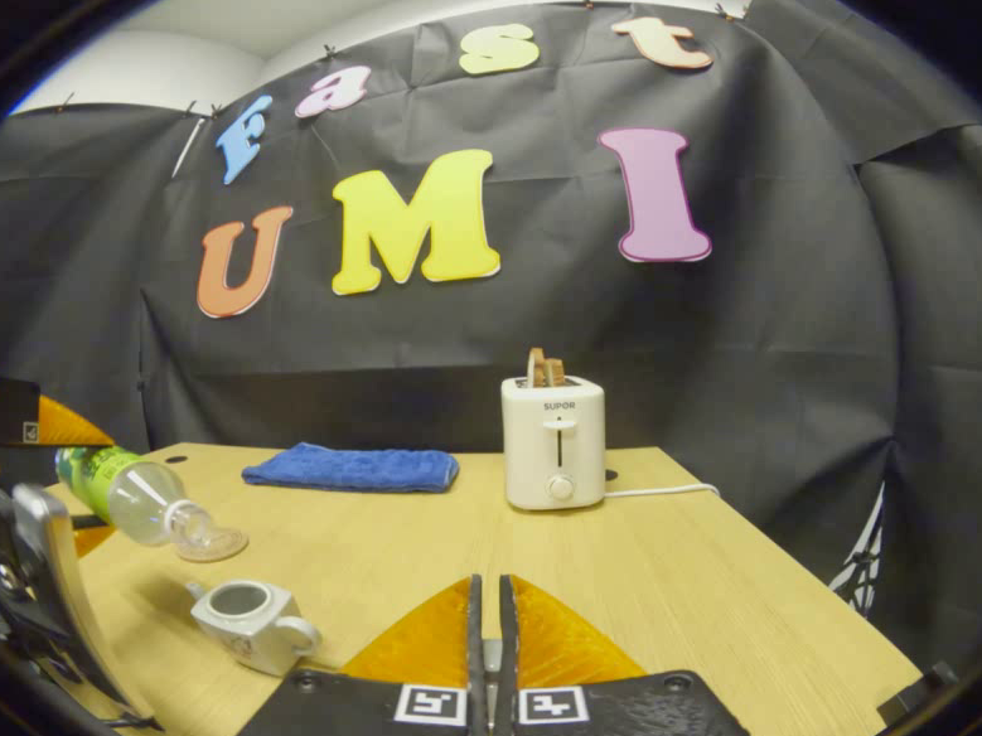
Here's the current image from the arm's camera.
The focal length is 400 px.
[request] Grasp planning: width of the white toaster?
1. 228 mm 2. 63 mm 3. 119 mm
[reply] 3. 119 mm
[request] Between the blue cloth and the white toaster, what's closest to the camera?
1. the blue cloth 2. the white toaster
[reply] 2. the white toaster
